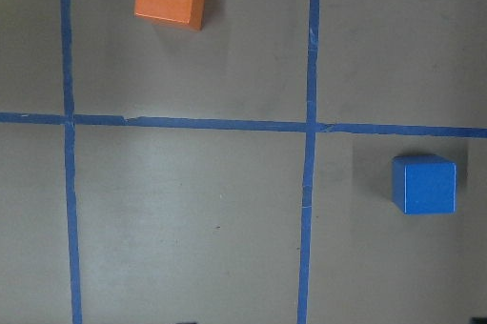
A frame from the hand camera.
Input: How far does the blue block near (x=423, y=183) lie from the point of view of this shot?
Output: 41 centimetres
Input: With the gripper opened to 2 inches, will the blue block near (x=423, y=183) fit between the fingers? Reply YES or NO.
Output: NO
